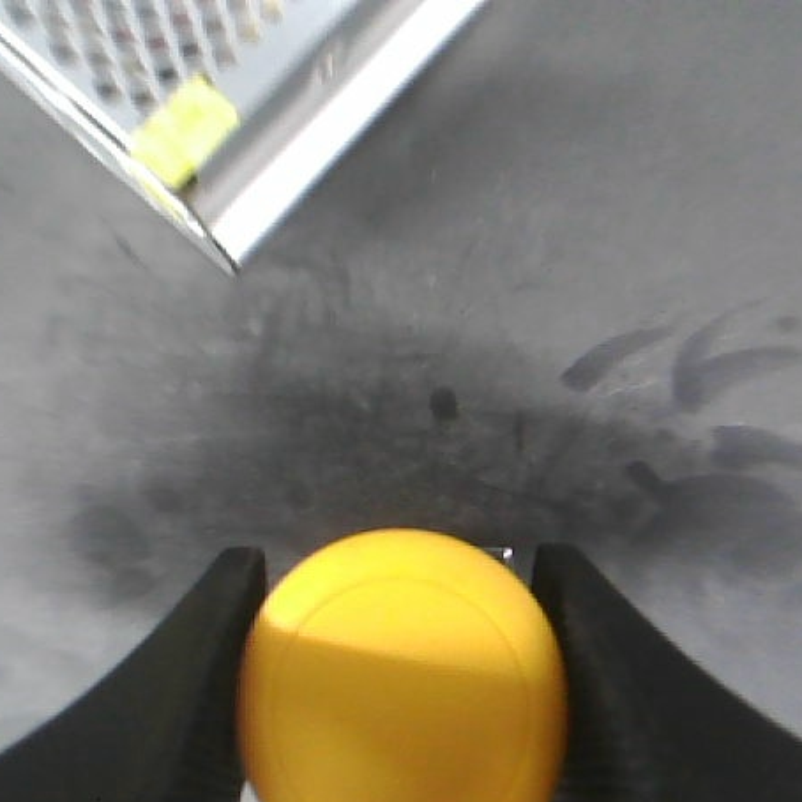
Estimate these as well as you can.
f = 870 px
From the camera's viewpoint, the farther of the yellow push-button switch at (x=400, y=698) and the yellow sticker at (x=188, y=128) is the yellow sticker.
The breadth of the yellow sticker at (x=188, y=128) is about 13mm.
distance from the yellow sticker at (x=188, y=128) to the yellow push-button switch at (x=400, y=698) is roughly 104mm
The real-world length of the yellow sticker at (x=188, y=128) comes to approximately 19mm.
